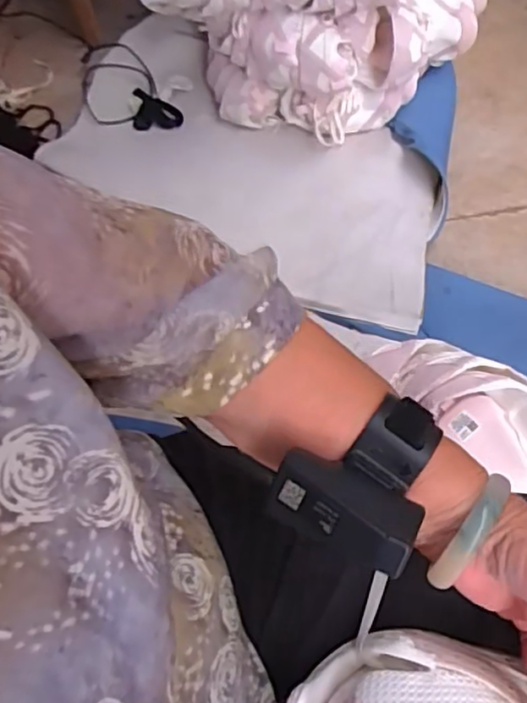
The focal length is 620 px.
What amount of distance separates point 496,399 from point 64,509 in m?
0.474

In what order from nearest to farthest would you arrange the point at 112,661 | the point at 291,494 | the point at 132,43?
1. the point at 112,661
2. the point at 291,494
3. the point at 132,43

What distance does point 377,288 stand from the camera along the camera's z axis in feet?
3.243

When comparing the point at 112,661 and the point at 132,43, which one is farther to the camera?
the point at 132,43

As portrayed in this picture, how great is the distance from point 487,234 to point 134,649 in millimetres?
972

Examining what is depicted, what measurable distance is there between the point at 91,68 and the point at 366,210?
0.672 meters

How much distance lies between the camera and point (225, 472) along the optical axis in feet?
1.422

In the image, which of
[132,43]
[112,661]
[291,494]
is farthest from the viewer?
[132,43]

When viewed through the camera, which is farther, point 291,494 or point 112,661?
point 291,494

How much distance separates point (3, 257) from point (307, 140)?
1063mm

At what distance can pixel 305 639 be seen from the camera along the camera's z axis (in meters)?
0.377

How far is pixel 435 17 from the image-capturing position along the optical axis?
3.558 feet

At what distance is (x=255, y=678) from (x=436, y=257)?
2.705 ft

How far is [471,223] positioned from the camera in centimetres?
106.2

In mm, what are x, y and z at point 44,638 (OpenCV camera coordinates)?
(-66, 94, 222)

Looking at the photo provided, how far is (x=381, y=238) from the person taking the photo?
1044 millimetres

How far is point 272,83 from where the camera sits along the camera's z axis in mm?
1123

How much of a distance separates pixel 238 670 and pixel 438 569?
12.9 centimetres

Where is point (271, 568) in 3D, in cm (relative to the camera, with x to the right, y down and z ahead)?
(1.3, 13.5, 39.1)

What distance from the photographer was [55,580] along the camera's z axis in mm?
232

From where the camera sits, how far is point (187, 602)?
335 mm

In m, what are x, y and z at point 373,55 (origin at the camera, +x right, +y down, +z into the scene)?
(0.227, -0.555, 1.131)

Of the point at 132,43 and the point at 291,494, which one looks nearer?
the point at 291,494
